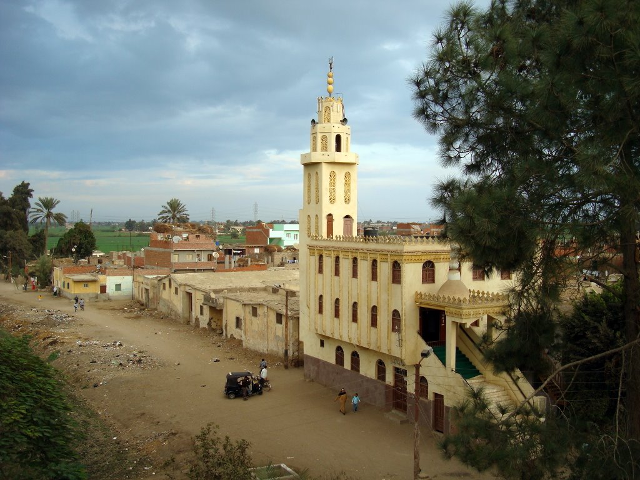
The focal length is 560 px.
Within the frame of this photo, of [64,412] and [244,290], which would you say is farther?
[244,290]

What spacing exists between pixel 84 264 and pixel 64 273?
916cm

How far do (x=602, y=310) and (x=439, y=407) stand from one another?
5986 millimetres

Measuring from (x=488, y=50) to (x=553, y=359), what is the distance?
7082 millimetres

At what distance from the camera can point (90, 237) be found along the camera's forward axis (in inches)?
2955

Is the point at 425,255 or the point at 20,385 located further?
the point at 425,255

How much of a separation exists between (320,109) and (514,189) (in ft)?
52.1

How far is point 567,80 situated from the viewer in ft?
28.2

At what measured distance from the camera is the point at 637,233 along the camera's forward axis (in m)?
10.5

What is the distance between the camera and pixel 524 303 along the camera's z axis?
10.5m

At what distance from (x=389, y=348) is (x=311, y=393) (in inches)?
205

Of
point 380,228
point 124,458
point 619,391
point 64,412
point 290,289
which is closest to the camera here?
point 619,391

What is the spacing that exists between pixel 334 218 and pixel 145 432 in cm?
1098

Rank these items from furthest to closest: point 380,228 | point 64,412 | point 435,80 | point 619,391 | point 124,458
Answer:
point 380,228 → point 124,458 → point 64,412 → point 435,80 → point 619,391

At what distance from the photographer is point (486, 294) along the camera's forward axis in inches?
725

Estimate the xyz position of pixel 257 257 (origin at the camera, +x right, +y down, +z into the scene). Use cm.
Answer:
(-743, 203, 6594)

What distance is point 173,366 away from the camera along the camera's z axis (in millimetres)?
27922

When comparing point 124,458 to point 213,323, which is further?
point 213,323

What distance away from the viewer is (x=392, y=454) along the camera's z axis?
16906mm

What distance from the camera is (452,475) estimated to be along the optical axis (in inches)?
602

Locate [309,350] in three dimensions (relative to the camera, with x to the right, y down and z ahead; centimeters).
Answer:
(-46, 490, 2461)

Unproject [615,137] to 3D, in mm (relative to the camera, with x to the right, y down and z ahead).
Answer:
(4411, -1523, 8312)

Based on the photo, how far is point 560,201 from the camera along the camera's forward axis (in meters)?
9.41
